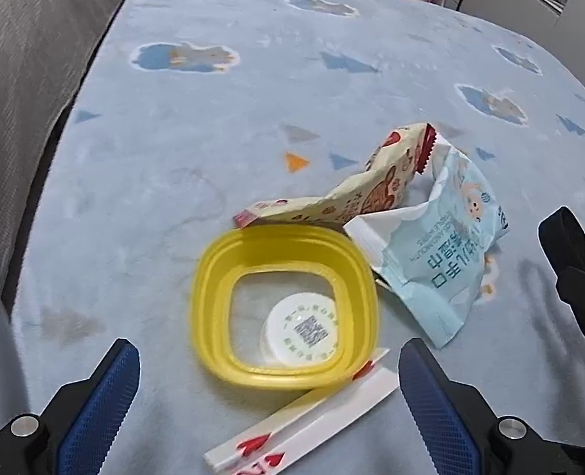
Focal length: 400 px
- the playing card seen at (299, 424) depth value: 0.13 m
- range point (34, 103) to the playing card seen at (299, 424): 0.69 m
- lens-to-yellow tub seen at (287, 308) distance: 0.16 m
- point (147, 127) camera range: 0.23 m
